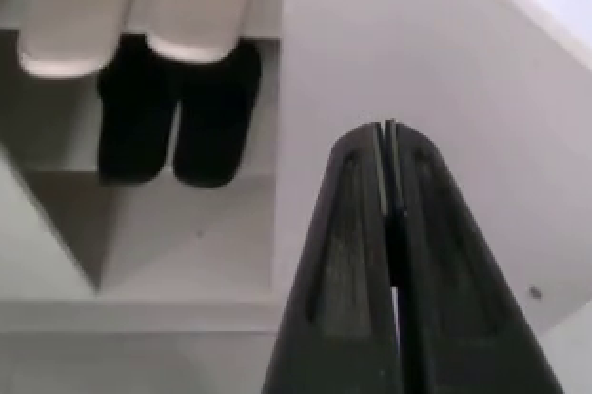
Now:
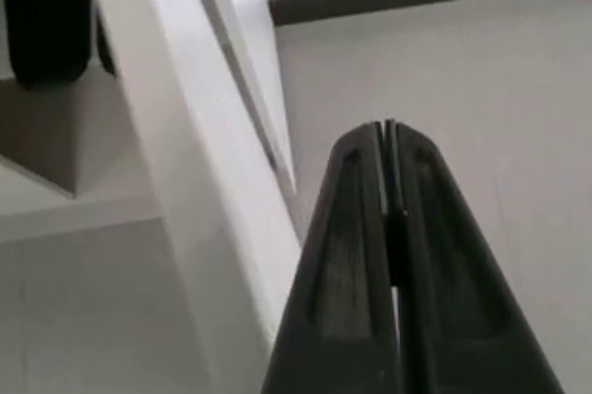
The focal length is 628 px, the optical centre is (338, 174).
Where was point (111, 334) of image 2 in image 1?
out of view
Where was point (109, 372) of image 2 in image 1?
out of view
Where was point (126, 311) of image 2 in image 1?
out of view
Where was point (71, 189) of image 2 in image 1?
[96, 284]
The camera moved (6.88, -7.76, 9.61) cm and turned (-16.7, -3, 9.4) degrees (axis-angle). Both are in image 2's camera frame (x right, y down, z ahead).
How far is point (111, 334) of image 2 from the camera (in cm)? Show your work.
In image 1: out of view, so can't triangulate
Estimated depth ≈ 100.8 cm
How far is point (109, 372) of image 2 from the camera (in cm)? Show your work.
In image 1: out of view, so can't triangulate
Estimated depth ≈ 99.6 cm
